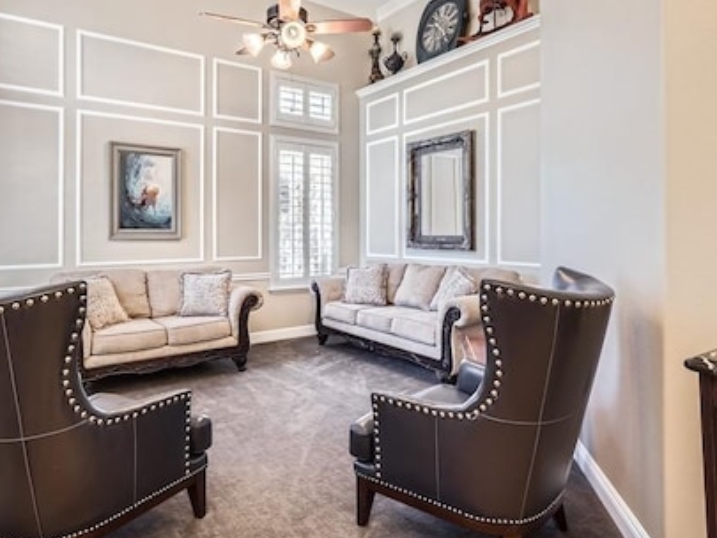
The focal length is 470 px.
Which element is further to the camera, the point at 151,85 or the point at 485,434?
the point at 151,85

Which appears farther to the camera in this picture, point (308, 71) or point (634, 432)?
point (308, 71)

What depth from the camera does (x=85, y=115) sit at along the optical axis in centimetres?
443

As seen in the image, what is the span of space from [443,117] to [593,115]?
2878mm

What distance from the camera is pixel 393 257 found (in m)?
6.00

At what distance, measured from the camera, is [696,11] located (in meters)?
1.71

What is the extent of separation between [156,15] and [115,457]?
466 cm

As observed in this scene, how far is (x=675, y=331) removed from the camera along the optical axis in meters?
1.85

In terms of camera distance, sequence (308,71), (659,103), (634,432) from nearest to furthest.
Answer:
(659,103), (634,432), (308,71)

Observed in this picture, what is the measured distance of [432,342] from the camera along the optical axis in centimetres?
433

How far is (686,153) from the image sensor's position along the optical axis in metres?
1.76

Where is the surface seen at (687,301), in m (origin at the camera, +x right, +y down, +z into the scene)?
(1.19, 0.11, 1.82)

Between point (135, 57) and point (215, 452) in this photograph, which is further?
point (135, 57)

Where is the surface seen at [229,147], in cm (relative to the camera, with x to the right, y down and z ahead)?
(-152, -143, 532)

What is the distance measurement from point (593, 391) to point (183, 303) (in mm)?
3688

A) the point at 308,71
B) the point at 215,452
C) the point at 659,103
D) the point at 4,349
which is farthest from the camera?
the point at 308,71

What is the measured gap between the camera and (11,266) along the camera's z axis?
13.7ft

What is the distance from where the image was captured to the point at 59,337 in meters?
1.57

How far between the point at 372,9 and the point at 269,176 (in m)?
2.76

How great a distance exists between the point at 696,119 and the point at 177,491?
2.59m

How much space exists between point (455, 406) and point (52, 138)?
14.5ft

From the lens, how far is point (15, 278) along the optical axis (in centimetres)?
421

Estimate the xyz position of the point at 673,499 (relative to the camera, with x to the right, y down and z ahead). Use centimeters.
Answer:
(117, 85, 192)
